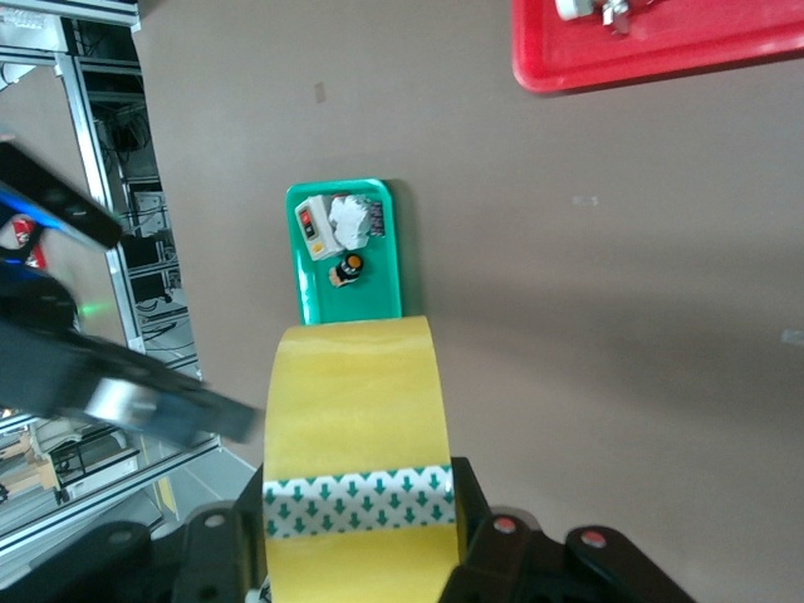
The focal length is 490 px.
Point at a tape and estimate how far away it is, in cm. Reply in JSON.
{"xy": [356, 426], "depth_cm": 13.6}
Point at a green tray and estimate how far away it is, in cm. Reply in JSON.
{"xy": [372, 298], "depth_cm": 81.7}
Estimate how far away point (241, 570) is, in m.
0.113
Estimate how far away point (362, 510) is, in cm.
12.9
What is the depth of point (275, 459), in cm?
13.3
